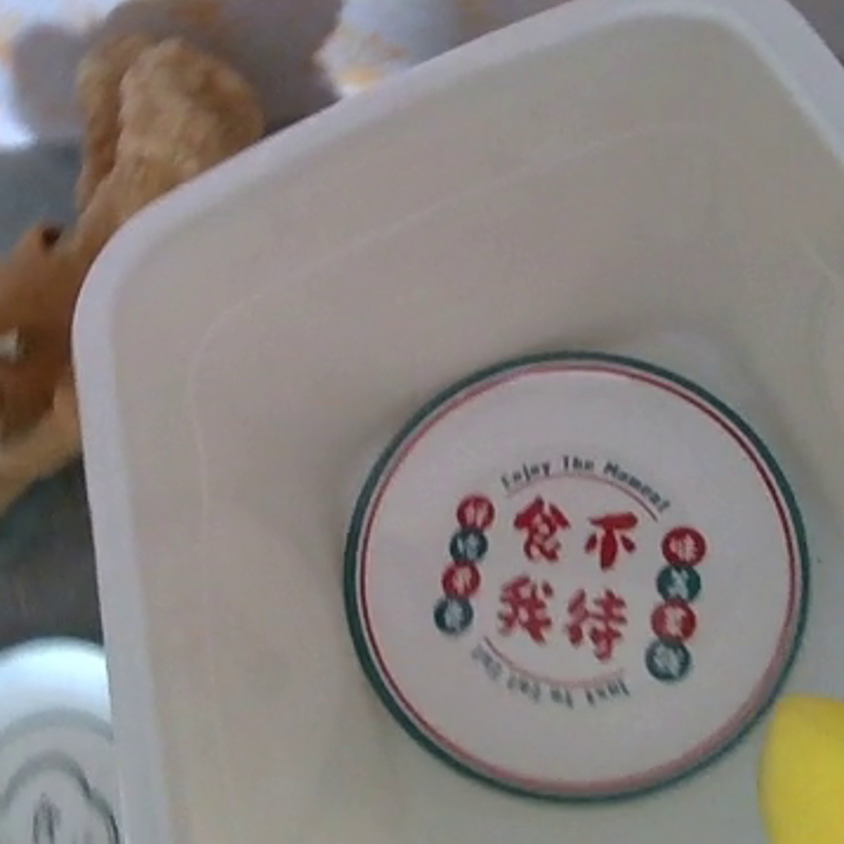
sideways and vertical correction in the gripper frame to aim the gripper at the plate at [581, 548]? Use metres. right: 0.093 and down: 0.148
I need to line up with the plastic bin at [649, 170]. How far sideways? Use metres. right: 0.104
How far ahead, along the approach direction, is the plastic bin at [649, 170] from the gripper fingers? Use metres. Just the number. 0.255
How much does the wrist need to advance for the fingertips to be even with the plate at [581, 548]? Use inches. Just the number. 9.5
